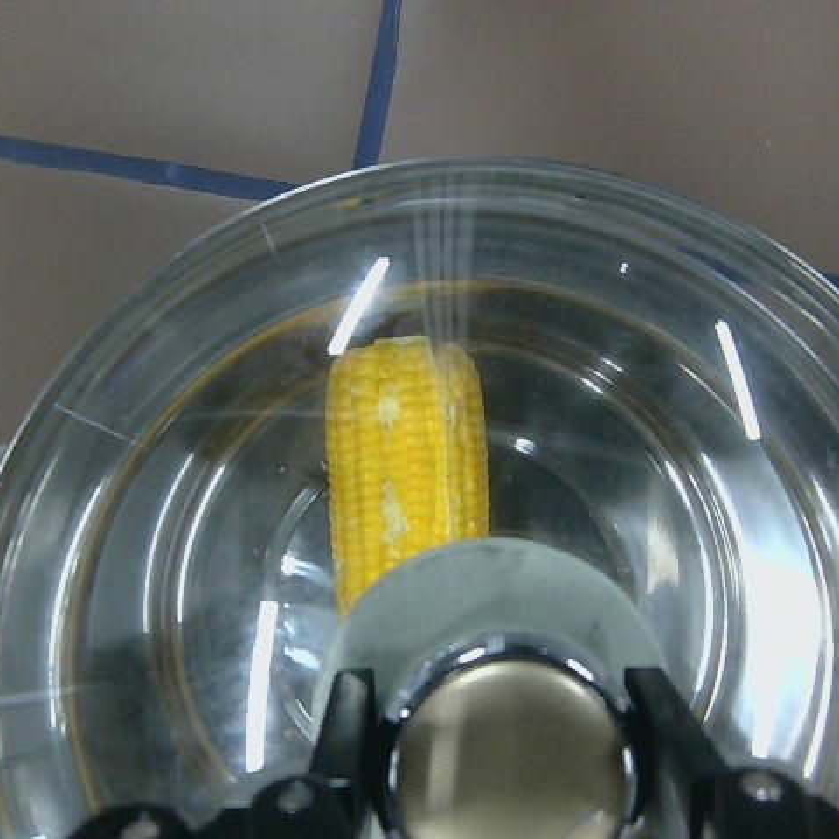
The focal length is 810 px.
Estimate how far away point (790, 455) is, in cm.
21.7
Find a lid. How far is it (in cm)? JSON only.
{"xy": [647, 409], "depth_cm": 26.1}
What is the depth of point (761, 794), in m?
0.108
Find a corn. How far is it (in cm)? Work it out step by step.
Position in the image: (406, 420)
Opposite edges: (328, 477), (487, 468)
Size in the image = sqrt((487 - 328)**2 + (477 - 468)**2) = 159 px
Physical size ~ 4.9 cm
Distance = focal length * physical size / size in the image = 810 * 4.9 / 159 = 25.0 cm
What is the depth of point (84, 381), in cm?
19.4
